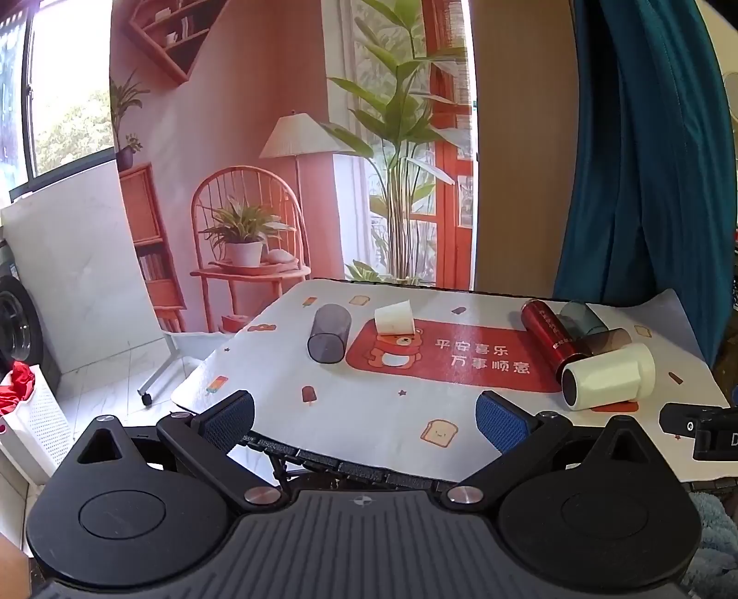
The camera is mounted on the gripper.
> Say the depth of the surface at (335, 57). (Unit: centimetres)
About 74.7 centimetres
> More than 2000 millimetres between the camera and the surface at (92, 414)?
No
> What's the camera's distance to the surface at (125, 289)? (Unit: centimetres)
About 145.6 centimetres
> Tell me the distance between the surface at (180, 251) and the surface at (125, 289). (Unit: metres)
About 0.668 metres
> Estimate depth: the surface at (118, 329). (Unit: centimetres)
About 151.7 centimetres
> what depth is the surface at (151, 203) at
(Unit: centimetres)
About 102.5 centimetres
